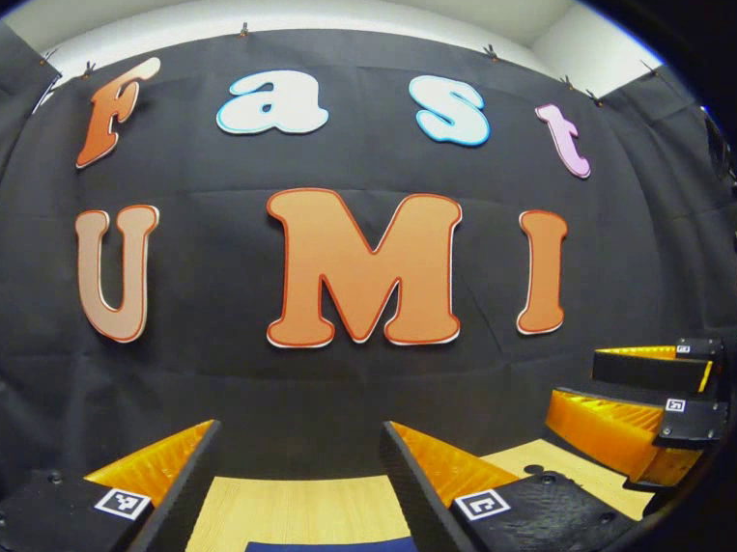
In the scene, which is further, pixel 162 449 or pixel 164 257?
pixel 164 257

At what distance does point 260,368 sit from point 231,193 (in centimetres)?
37.9

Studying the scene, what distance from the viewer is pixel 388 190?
1.835 ft

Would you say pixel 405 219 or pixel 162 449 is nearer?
pixel 162 449

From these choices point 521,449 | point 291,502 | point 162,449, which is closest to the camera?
point 162,449

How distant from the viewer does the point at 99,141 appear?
0.481 meters

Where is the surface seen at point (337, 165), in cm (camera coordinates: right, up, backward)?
(-4.9, 23.6, -54.7)

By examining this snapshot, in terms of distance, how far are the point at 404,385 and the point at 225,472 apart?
0.480 metres

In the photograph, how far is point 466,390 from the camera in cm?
61.5

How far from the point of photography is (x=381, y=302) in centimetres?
55.0

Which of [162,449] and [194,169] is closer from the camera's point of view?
[162,449]

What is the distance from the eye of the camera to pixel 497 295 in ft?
2.047

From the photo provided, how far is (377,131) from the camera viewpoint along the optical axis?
0.564 meters

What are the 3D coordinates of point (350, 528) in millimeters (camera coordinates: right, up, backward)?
(3, -523, -390)

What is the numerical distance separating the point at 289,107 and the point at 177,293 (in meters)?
0.492

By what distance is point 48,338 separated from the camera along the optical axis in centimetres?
40.5

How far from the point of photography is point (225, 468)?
0.525 metres

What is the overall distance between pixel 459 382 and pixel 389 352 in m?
0.187

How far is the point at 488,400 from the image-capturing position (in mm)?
633

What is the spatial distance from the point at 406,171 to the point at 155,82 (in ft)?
2.248

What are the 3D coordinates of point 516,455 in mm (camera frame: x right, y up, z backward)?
(442, -530, -643)

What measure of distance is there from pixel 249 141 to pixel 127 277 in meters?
0.401

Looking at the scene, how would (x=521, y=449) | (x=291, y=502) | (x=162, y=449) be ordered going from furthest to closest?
(x=521, y=449)
(x=291, y=502)
(x=162, y=449)
